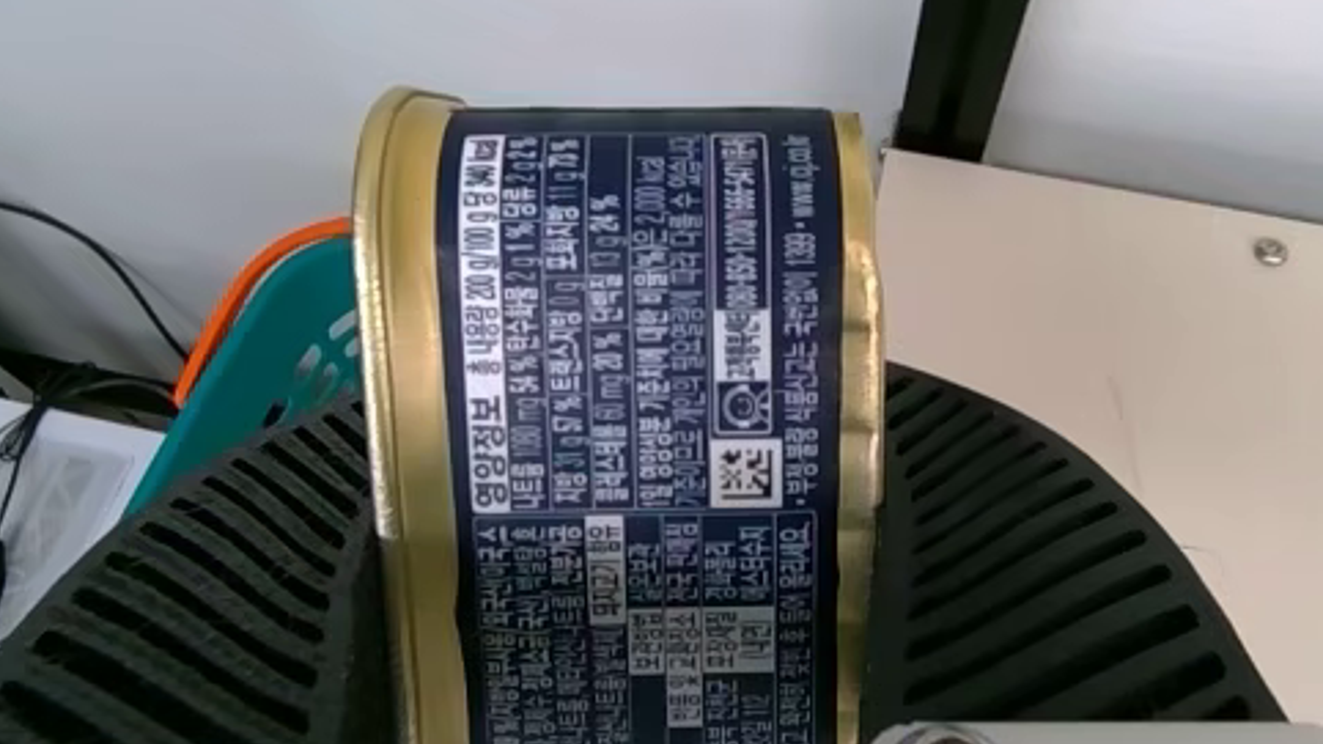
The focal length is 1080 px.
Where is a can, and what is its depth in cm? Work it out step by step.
Position in the image: (621, 306)
Edges: (376, 522), (880, 491)
Size in pixels = sqrt((880 - 376)^2 + (522 - 491)^2) = 505 px
True size: about 4.7 cm
Distance from the camera = focal length * true size / size in pixels = 1080 * 4.7 / 505 = 10.1 cm
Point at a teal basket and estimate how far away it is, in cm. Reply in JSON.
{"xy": [284, 361], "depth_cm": 51.8}
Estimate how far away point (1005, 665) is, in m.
0.083
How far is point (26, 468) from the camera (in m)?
0.738
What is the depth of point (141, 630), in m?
0.086
